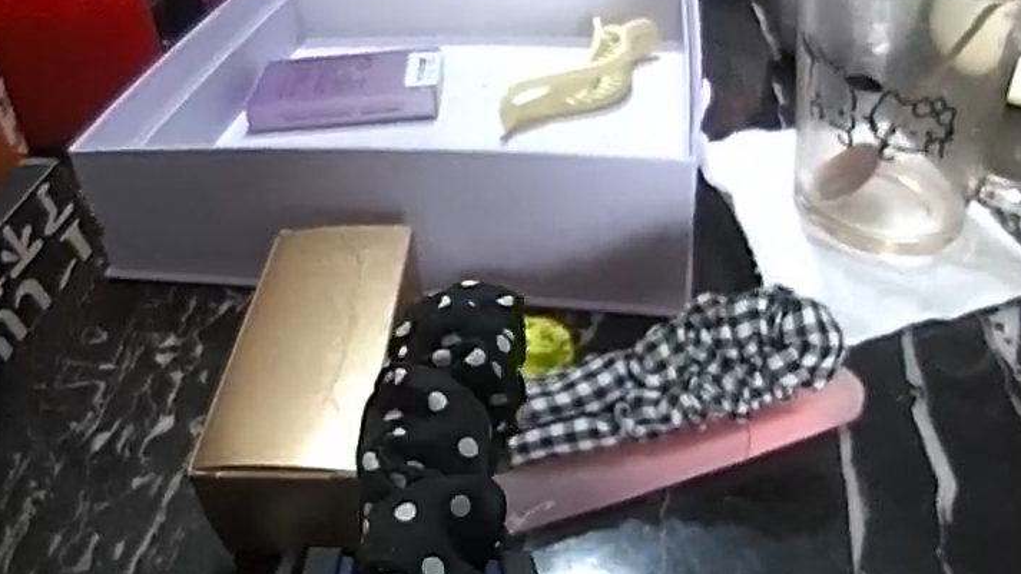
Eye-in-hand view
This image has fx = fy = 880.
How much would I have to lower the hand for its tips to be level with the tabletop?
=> 0.080 m
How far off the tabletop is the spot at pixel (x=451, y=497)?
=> 0.097 m
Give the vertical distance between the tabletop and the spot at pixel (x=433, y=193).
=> 0.042 m
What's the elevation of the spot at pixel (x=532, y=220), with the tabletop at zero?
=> 0.034 m
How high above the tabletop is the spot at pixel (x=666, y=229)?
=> 0.034 m
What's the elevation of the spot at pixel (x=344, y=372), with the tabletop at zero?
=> 0.039 m
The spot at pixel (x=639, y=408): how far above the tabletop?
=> 0.026 m
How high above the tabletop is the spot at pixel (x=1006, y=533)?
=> 0.000 m
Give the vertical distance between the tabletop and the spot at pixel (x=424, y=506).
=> 0.097 m
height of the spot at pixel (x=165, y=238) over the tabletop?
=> 0.020 m
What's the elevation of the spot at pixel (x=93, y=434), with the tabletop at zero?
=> 0.000 m
